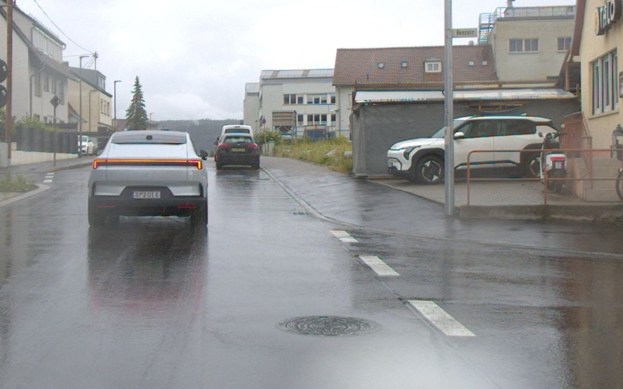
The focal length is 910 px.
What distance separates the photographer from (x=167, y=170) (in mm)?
13922

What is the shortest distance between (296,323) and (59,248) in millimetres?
7201

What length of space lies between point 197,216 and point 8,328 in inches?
288

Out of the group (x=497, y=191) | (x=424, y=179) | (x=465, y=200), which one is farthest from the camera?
(x=424, y=179)

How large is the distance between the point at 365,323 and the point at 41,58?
5499cm

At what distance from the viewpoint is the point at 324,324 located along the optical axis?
733 cm

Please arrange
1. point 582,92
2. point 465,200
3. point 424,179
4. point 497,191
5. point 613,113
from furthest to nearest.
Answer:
point 582,92
point 424,179
point 613,113
point 497,191
point 465,200

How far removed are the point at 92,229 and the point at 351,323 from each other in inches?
300

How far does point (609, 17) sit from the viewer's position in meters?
20.1

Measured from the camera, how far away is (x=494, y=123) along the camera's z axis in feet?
73.8

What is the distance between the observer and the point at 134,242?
13877 millimetres

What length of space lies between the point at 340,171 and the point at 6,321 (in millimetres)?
22388

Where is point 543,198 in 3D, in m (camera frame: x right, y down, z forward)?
(3.86, 0.06, 15.55)

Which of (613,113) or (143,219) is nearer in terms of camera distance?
(143,219)

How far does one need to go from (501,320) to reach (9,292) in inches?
175

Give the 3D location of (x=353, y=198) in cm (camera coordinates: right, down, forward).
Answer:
(85, 7, 1864)

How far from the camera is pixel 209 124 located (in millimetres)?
14063

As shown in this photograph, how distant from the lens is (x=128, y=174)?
545 inches

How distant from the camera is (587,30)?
23.7m

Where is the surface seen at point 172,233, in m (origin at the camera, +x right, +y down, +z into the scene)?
(-2.16, 0.57, 14.00)

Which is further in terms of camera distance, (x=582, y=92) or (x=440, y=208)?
(x=582, y=92)

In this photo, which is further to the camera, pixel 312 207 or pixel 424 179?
pixel 424 179

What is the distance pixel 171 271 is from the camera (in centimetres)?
1401
